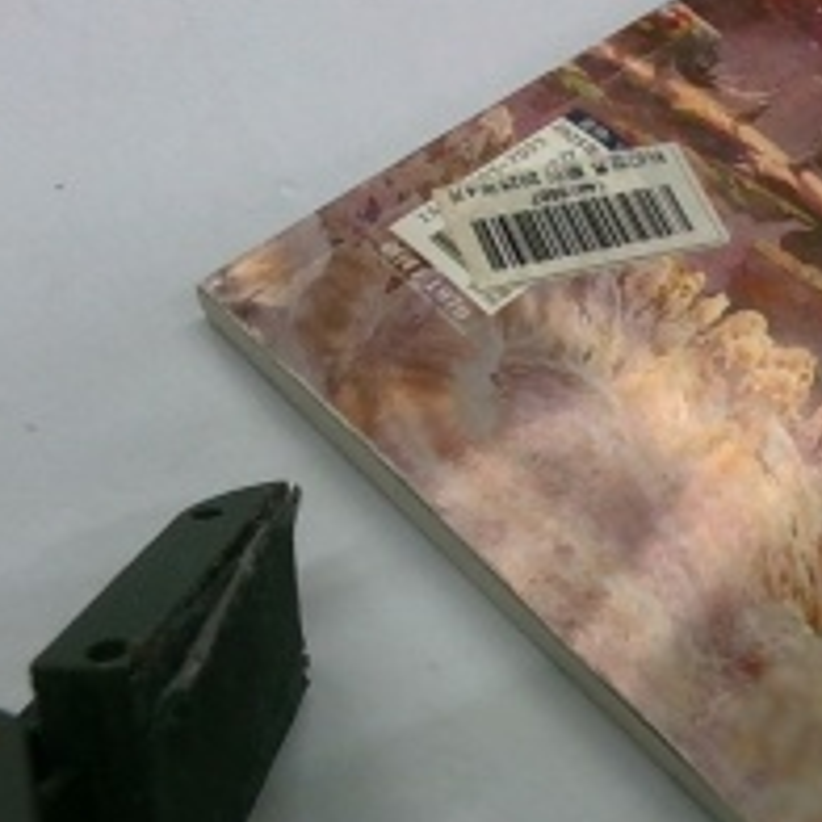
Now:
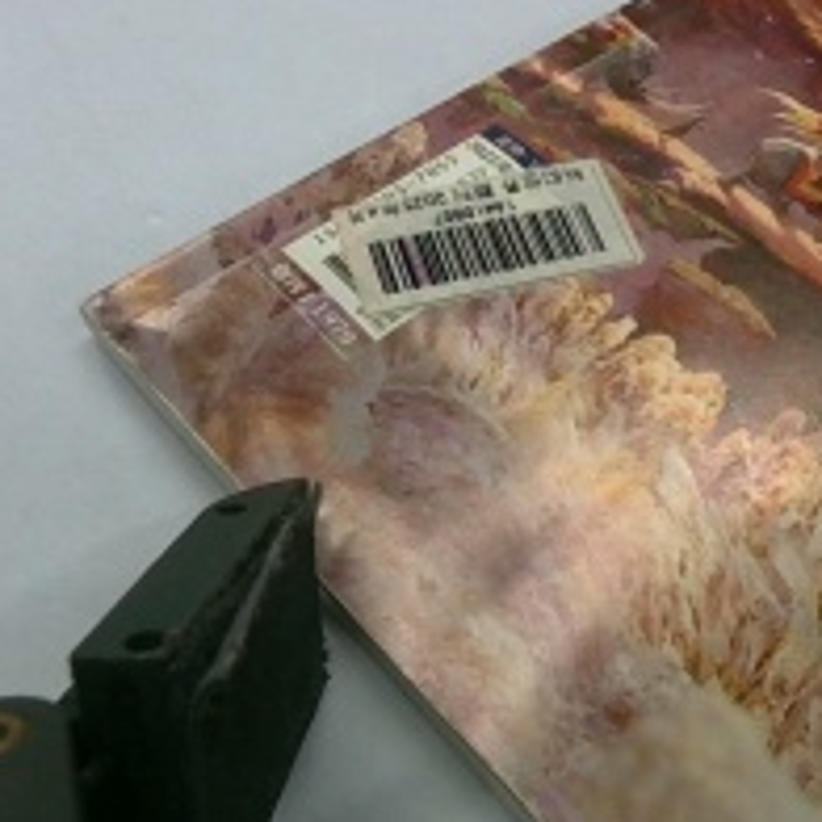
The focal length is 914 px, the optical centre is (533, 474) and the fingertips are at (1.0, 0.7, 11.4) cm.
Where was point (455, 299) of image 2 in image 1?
[560, 275]
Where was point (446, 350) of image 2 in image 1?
[558, 324]
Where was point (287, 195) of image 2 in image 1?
[385, 177]
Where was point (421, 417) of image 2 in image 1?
[542, 388]
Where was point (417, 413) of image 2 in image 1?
[537, 384]
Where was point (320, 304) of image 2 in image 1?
[433, 279]
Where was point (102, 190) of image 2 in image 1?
[235, 158]
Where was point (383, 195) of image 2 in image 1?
[480, 174]
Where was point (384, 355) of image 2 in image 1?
[500, 329]
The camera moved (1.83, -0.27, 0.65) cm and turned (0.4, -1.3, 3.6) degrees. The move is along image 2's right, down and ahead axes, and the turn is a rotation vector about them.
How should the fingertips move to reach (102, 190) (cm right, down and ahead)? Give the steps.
In image 1: (235, 158)
Lens distortion: small
Corrected for the turn = (235, 158) rotated by (-0.4, 1.3, -3.6) degrees = (240, 186)
Disparity in x = 240 − 102 = 138 px
Pixels from centre = 240 − 533 = -293 px
Depth = (focal length × move right − pixels from centre × move ahead) / disparity = (914 × 1.83 − (-293) × 0.65) / 138 = (1672.62 − (-190.45)) / 138 = 1863.07 / 138 = 13.5 cm
Right of the camera = (x − centre x) × depth / focal length = (102 − 533) × 13.5 / 914 = -6.4 cm
Down from the camera = (y − centre y) × depth / focal length = (190 − 474) × 13.5 / 914 = -4.2 cm
From the fingertips = (right, down, depth) − fingertips = (-6.4, -4.2, 13.5) − (1.0, 0.7, 11.4) = (-7.4, -4.9, 2.1) cm
If I closed now, would that point be between the fingertips? no
